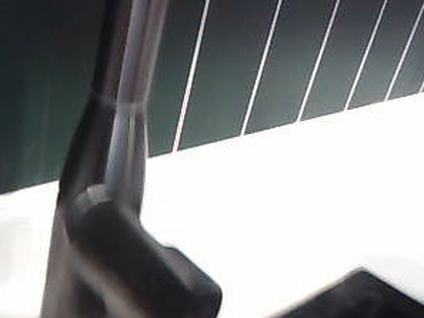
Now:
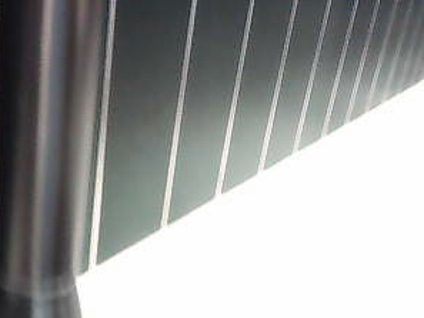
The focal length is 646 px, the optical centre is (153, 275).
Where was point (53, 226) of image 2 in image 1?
[134, 63]
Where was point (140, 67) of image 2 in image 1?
out of view
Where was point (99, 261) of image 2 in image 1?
[180, 148]
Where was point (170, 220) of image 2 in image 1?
[249, 131]
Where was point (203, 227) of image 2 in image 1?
[278, 143]
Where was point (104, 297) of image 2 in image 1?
[181, 176]
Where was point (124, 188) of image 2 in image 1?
[212, 91]
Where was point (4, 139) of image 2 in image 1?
[114, 1]
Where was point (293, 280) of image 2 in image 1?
[353, 207]
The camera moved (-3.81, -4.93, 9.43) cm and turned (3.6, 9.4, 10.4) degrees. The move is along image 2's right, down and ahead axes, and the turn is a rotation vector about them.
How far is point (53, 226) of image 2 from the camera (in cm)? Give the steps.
Same point in image 1: (134, 63)
Lens distortion: small
Without the rotation = (134, 63) rotated by (-3.6, -9.4, -10.4) degrees = (-7, 119)
Disparity in y = 119 - 226 = -107 px
Pixels from centre = 119 - 275 = -156 px
Depth = (focal length * move down - pixels from centre * move ahead) / disparity = (646 * (-4.93) - (-156) * 9.43) / (-107) = (-3184.78 - (-1471.08)) / (-107) = -1713.7 / (-107) = 16.0 cm
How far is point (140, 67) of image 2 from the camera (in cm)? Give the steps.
Same point in image 1: out of view, so can't triangulate
Estimated depth: about 33.0 cm
